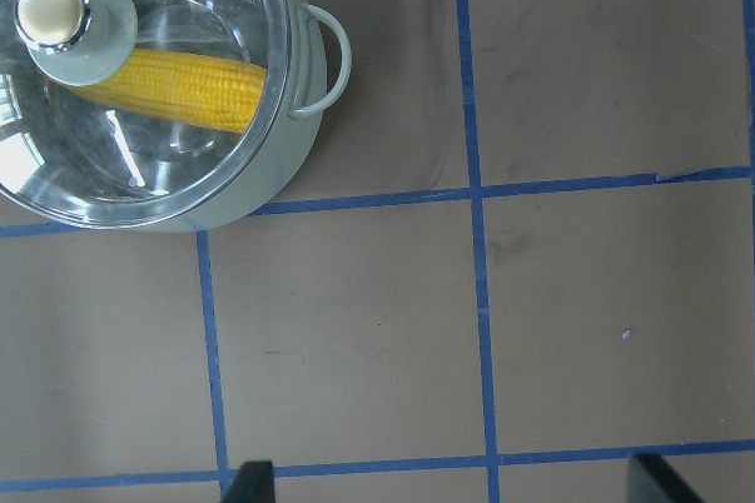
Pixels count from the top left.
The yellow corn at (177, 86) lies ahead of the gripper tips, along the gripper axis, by 26.6 cm.
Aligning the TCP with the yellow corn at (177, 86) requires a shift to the left.
